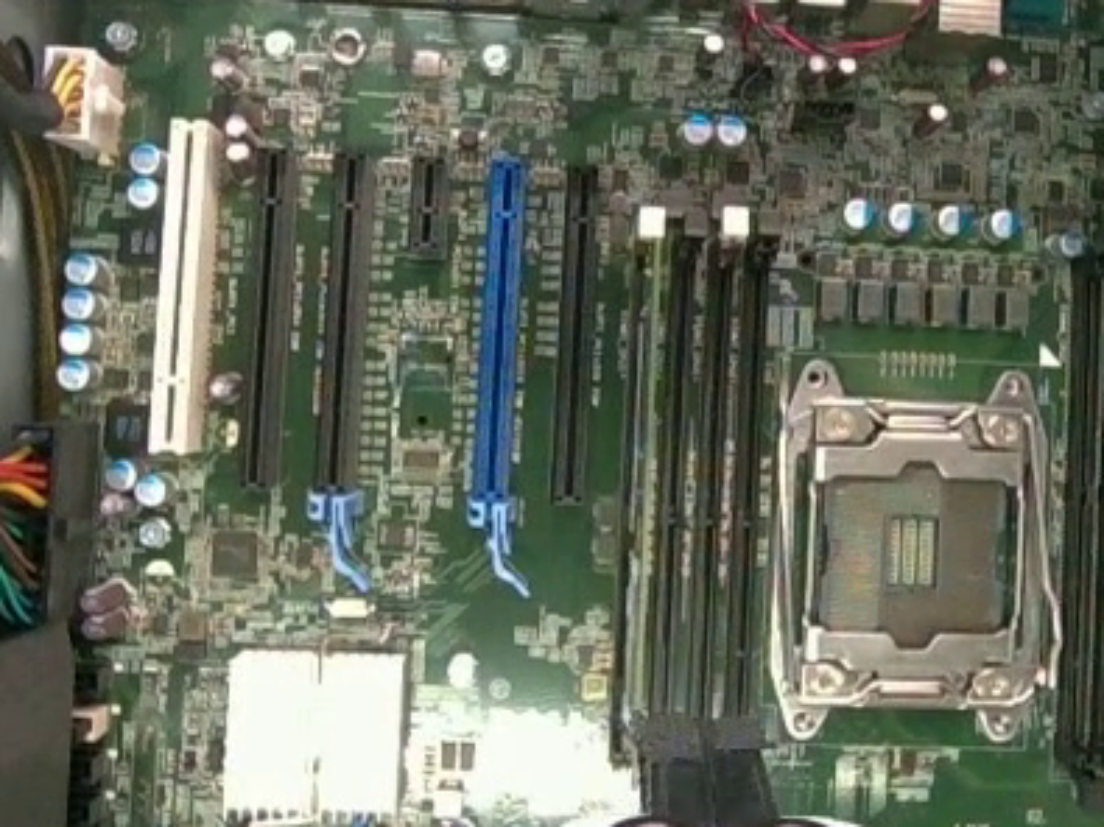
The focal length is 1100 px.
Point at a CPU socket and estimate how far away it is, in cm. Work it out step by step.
Pixel: (912, 571)
Opposite edges: (913, 708), (922, 404)
Size in pixels = √((922 − 913)² + (708 − 404)²) = 304 px
Physical size ≈ 8.4 cm
Depth = focal length × physical size / size in pixels = 1100 × 8.4 / 304 = 30.4 cm
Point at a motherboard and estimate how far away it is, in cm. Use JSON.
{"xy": [557, 384], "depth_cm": 30.2}
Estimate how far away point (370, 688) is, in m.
0.29
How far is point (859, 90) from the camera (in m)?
0.31
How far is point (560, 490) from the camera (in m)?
0.30
